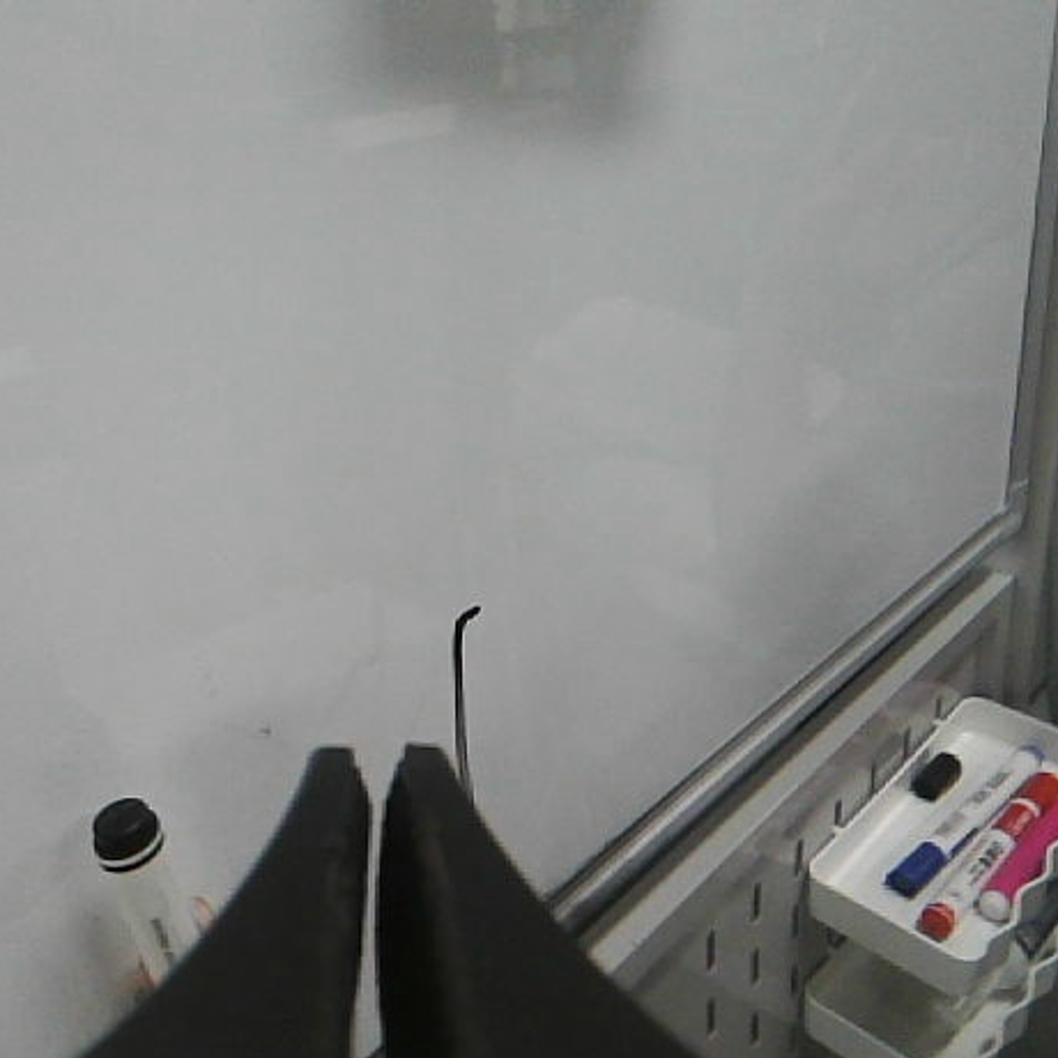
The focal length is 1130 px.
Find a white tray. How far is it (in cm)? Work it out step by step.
Pixel: (852, 898)
Edges: (888, 782), (1042, 887)
Size in the image = sqrt((1042 - 888)^2 + (887 - 782)^2) = 186 px
Real size ≈ 9.1 cm
Depth = focal length * real size / size in the image = 1130 * 9.1 / 186 = 55.3 cm
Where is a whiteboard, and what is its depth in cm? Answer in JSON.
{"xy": [127, 362], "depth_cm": 23.9}
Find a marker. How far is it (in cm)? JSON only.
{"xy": [955, 829], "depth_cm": 59.1}
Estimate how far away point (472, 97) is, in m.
0.291
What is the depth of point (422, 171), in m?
0.284
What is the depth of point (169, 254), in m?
0.241
